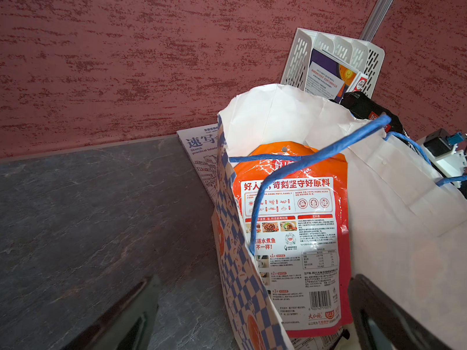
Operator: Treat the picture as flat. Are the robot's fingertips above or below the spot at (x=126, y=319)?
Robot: above
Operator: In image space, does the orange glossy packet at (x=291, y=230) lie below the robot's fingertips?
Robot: no
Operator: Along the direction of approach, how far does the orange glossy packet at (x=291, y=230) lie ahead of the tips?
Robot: roughly 0.174 m
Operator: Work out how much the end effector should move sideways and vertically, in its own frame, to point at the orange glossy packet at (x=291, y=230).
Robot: right: 0.059 m, down: 0.125 m
